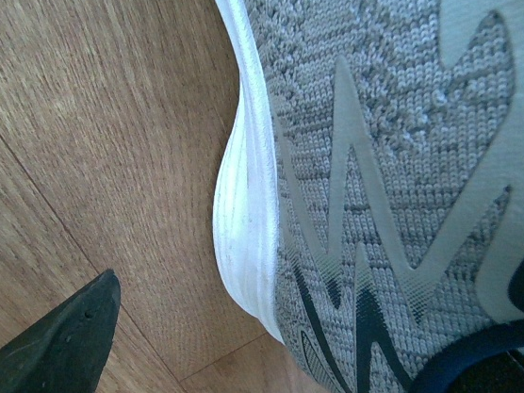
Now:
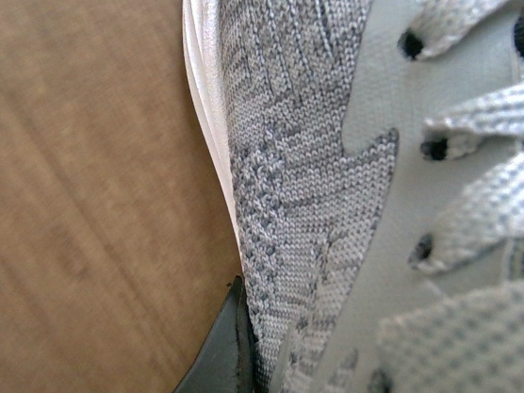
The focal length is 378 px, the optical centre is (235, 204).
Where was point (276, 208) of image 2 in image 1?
moved
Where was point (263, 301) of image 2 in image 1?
moved
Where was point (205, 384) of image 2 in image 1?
on the gripper
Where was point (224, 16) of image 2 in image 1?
out of view
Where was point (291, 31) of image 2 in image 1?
out of view
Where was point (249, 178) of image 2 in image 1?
moved
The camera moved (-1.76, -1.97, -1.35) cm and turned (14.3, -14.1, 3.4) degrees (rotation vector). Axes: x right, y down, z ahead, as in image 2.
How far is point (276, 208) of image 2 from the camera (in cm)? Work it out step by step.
In image 1: it moved, so can't triangulate
Depth by eye: about 7.5 cm
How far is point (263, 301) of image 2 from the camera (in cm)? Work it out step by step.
In image 1: it moved, so can't triangulate
Depth by eye: about 7.8 cm
